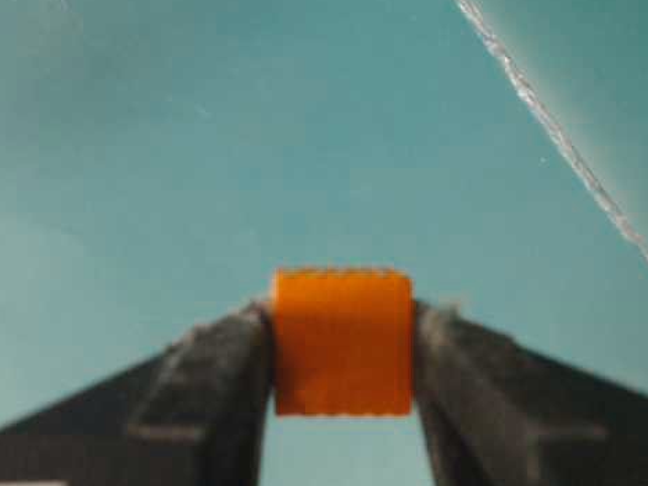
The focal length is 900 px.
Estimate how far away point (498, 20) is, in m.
0.360
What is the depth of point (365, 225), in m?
0.359
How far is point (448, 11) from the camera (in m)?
0.359
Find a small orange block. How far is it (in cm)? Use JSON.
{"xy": [343, 322], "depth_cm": 13.8}
